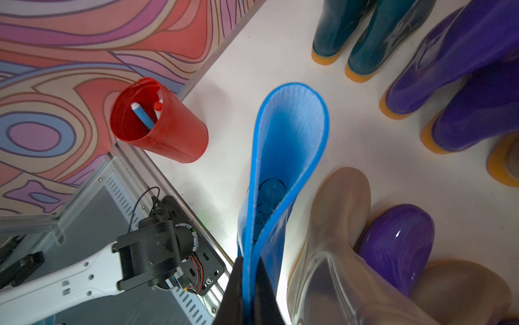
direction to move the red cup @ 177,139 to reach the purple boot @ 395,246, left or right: right
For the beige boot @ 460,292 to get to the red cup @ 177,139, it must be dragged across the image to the left.
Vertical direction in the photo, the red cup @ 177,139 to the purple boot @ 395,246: down.
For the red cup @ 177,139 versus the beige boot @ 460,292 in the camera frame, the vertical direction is up.
